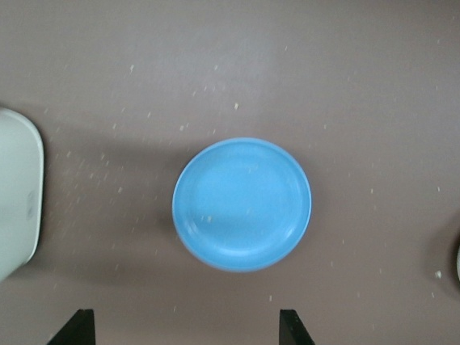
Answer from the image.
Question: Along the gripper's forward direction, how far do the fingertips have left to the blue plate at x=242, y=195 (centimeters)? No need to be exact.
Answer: 30 cm

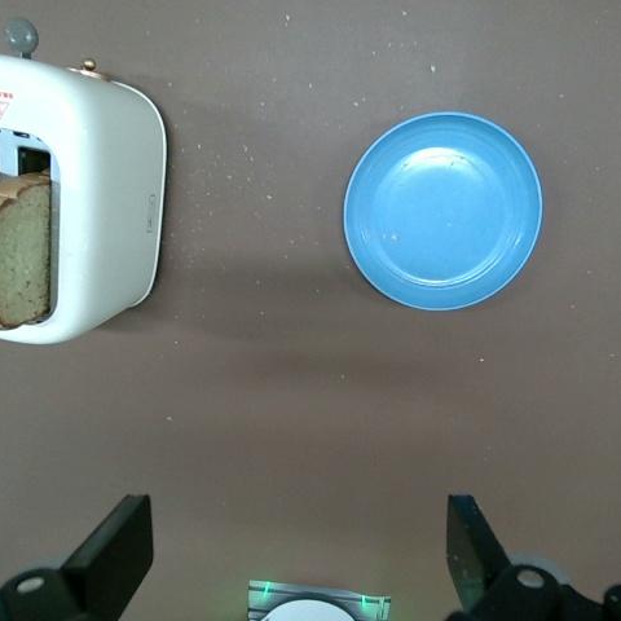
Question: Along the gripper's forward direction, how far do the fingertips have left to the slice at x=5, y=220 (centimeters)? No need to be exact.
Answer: 18 cm

